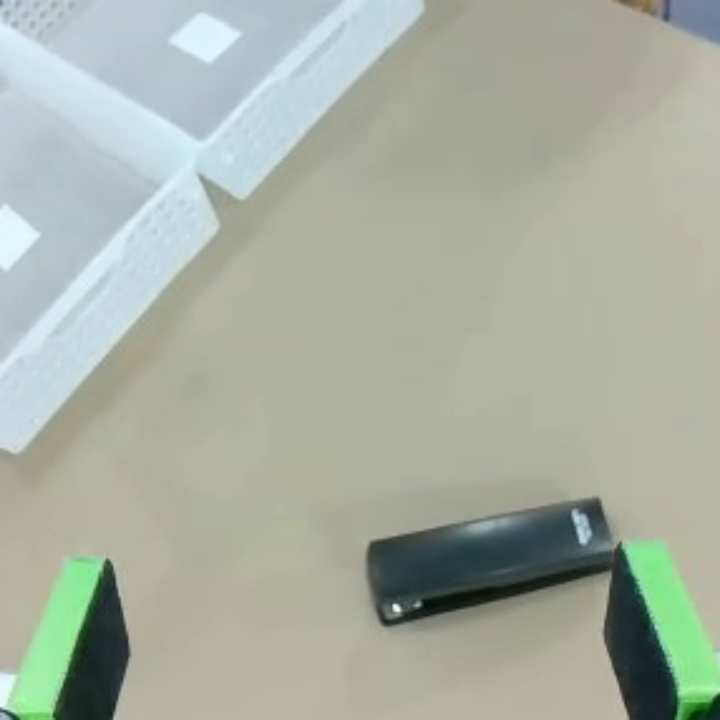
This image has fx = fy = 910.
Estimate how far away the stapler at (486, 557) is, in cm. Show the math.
Real size: about 11.3 cm
Opposite edges: (371, 586), (608, 527)
Size in the image = sqrt((608 - 371)^2 + (586 - 527)^2) = 244 px
Depth = focal length * real size / size in the image = 910 * 11.3 / 244 = 42.1 cm
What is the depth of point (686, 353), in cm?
46.4
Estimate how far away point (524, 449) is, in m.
0.46
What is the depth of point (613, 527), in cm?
43.4
